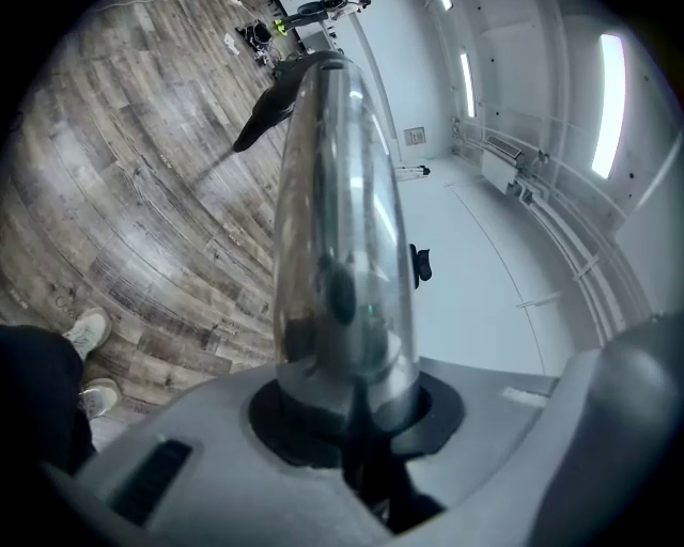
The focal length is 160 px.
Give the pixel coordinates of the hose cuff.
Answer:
(268, 102)

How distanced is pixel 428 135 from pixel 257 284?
501.0 cm

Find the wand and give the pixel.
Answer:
[338, 213]

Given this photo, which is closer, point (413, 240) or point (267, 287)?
point (267, 287)

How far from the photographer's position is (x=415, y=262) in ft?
5.18

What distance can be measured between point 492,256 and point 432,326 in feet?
3.93

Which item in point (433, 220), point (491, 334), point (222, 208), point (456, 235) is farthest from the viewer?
point (433, 220)

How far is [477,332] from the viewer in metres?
1.24

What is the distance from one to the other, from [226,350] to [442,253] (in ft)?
7.51

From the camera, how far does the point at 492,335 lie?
45.67 inches

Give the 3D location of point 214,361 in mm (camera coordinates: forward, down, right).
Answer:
(569, 417, -611)

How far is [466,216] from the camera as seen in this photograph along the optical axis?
208.1cm

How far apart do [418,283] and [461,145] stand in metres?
4.16

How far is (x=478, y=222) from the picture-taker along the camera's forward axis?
193.8 centimetres

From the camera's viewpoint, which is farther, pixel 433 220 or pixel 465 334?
pixel 433 220

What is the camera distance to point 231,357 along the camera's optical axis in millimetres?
659

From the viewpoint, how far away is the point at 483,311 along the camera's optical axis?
4.319ft

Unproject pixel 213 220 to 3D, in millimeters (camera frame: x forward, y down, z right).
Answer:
(669, -264, -679)

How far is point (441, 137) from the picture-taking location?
310.3 cm
